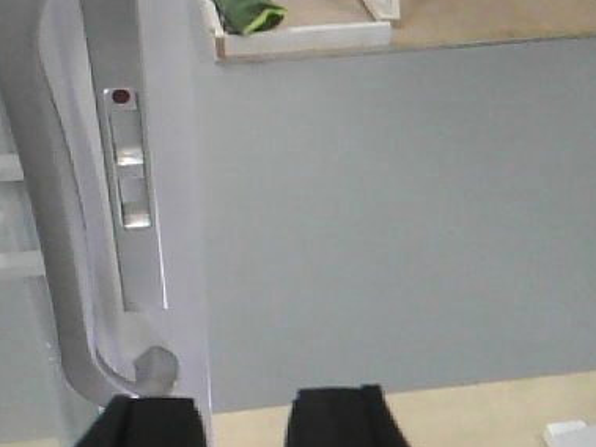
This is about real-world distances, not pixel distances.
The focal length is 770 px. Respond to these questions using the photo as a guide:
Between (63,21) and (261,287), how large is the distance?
1417mm

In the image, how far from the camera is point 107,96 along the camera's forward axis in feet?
1.166

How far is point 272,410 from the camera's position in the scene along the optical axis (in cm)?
142.3

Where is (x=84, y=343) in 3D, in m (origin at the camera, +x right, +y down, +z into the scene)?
(-0.105, 0.059, 0.377)

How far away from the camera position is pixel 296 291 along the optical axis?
5.634ft

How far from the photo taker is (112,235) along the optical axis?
39.7cm

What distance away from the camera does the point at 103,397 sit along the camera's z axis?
415 millimetres

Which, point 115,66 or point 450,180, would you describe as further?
point 450,180

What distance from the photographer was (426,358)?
1.556 metres

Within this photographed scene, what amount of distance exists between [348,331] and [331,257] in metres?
0.249

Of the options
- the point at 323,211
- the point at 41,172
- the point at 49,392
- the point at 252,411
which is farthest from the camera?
the point at 323,211

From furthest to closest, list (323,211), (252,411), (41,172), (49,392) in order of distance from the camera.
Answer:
1. (323,211)
2. (252,411)
3. (49,392)
4. (41,172)

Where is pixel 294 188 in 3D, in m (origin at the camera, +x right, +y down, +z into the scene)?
(-0.007, -0.093, 2.055)

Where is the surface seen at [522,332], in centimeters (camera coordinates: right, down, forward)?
(45.4, 22.2, 161.8)

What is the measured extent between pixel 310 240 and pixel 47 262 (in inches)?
60.14

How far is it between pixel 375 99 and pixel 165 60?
7.034 ft

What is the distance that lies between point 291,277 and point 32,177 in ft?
4.686

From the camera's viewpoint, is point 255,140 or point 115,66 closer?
point 115,66

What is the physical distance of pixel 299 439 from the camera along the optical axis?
0.324 feet

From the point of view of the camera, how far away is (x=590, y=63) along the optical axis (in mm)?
2668

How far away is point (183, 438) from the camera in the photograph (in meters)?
0.103

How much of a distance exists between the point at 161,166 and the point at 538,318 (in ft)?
4.619

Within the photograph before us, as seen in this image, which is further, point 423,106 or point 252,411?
point 423,106
